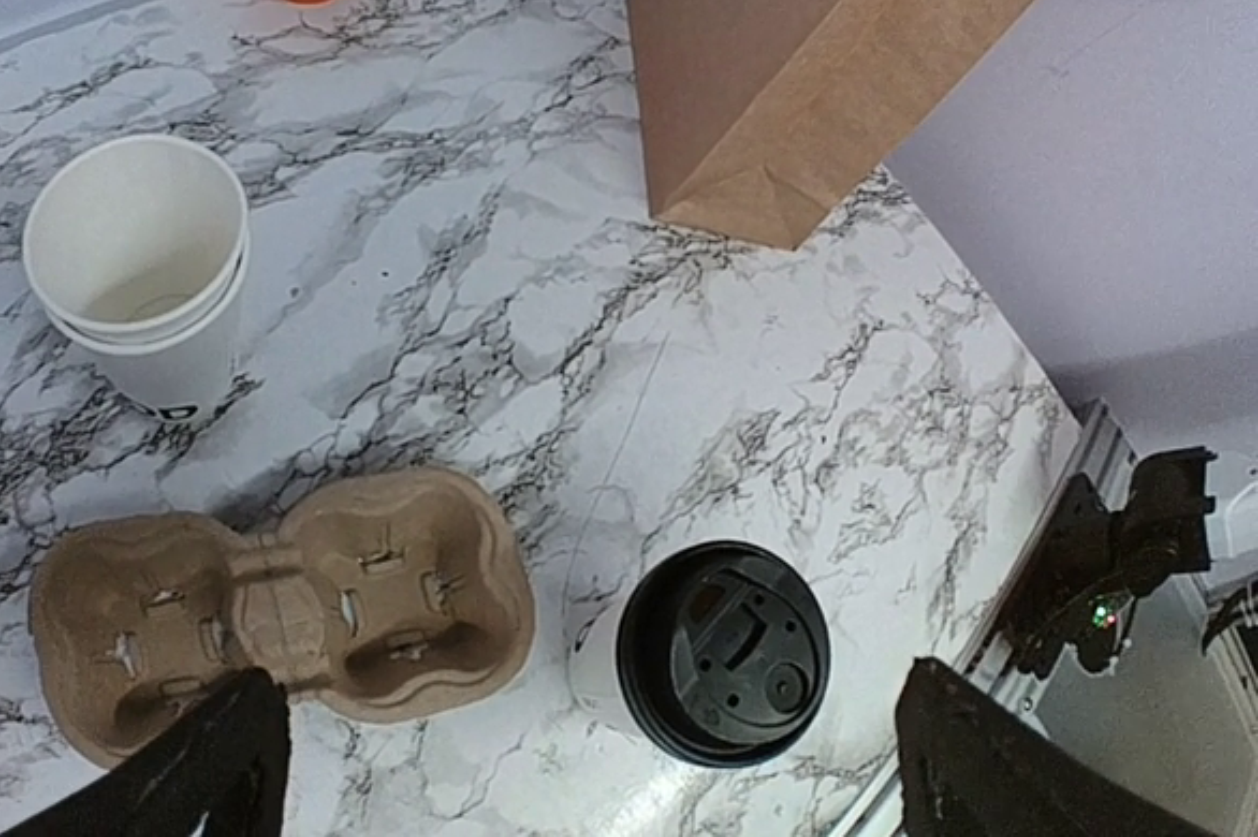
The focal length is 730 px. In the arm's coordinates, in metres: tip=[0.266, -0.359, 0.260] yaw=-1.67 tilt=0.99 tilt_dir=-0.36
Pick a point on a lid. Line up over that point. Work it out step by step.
Lid: pixel (722, 632)
Spot straight below the gripper: (410, 705)
Offset right in the image ~ 0.099 m
Offset up in the image ~ 0.026 m
Image right, in the arm's axes = (cos(yaw), sin(yaw)) = (cos(-1.67), sin(-1.67)) = (-0.099, -0.995)
Image up, in the arm's axes = (-sin(yaw), cos(yaw)) = (0.995, -0.099)
Move = offset right * image right + offset up * image up = 0.099 * (-0.099, -0.995) + 0.026 * (0.995, -0.099) = (0.016, -0.101) m
New position = tip + move = (0.266, -0.359) + (0.016, -0.101) = (0.282, -0.460) m
Distance to move = sqrt(0.016**2 + (-0.101)**2) = 0.102 m
Lined up before the move (within 0.02 m)? 0.102 >= 0.02, so no
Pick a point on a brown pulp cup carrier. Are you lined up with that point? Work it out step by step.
Brown pulp cup carrier: pixel (383, 606)
Spot straight below the gripper: (410, 705)
Offset right in the image ~ -0.010 m
Offset up in the image ~ 0.046 m
Image right, in the arm's axes = (cos(yaw), sin(yaw)) = (cos(-1.67), sin(-1.67)) = (-0.099, -0.995)
Image up, in the arm's axes = (-sin(yaw), cos(yaw)) = (0.995, -0.099)
Move = offset right * image right + offset up * image up = -0.010 * (-0.099, -0.995) + 0.046 * (0.995, -0.099) = (0.047, 0.005) m
New position = tip + move = (0.266, -0.359) + (0.047, 0.005) = (0.313, -0.354) m
Distance to move = sqrt(0.047**2 + 0.005**2) = 0.047 m
Lined up (within 0.02 m)? 0.047 >= 0.02, so no
